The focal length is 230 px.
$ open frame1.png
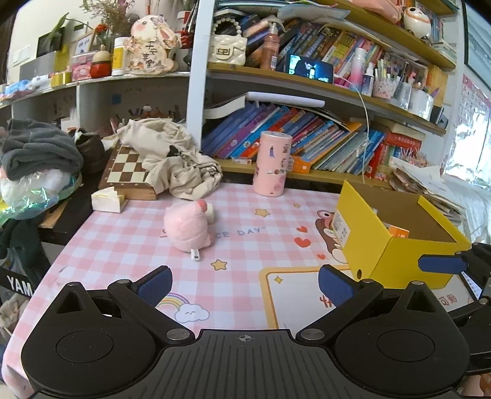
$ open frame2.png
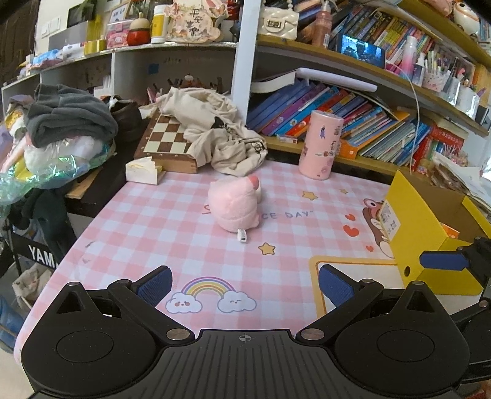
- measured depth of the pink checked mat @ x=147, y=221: 0.355 meters
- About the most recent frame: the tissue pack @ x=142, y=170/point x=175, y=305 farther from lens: The tissue pack @ x=142, y=170
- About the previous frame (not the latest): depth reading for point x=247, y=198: 0.585 meters
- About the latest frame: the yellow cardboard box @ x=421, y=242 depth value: 0.280 meters
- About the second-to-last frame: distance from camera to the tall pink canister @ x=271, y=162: 0.565 meters
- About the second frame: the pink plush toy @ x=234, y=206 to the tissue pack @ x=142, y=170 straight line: 0.238 meters
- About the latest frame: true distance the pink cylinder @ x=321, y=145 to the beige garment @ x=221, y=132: 0.234 meters
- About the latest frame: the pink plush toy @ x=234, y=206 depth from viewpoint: 0.322 meters
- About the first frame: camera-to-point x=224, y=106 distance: 0.591 meters
